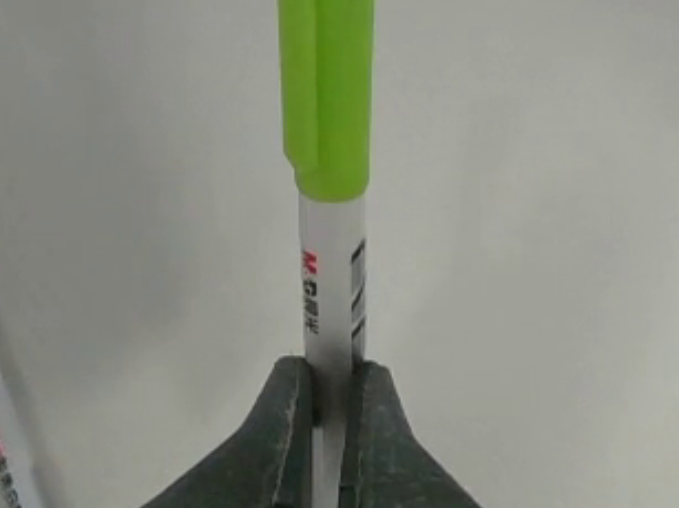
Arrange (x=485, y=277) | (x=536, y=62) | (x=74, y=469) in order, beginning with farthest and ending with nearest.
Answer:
1. (x=536, y=62)
2. (x=485, y=277)
3. (x=74, y=469)

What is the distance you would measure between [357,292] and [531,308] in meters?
0.175

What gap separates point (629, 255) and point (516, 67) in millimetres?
79

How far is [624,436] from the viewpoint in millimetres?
296

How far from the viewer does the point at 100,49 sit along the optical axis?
26.1 centimetres

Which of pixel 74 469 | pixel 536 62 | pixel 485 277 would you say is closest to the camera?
pixel 74 469

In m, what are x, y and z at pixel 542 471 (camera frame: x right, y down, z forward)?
(0.068, 0.073, 0.284)

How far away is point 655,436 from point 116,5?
9.05 inches

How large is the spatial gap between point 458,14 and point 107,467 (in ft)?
0.621

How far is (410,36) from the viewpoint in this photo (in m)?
0.297

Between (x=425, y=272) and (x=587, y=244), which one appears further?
(x=587, y=244)

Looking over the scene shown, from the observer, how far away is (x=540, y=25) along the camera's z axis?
315mm

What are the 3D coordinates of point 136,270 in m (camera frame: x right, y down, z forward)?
(-0.058, 0.005, 0.253)

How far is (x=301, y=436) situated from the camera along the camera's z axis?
109 millimetres

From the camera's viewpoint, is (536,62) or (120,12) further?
(536,62)

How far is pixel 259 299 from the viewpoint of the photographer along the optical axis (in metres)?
0.263

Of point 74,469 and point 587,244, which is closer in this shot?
point 74,469

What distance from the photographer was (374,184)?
0.282 metres

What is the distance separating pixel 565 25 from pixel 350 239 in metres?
0.228

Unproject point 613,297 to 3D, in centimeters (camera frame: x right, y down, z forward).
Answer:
(9.8, 1.5, 30.5)

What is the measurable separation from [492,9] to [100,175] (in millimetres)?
150

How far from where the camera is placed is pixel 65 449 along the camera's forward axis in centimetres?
23.8

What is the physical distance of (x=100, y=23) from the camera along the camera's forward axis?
0.262 metres
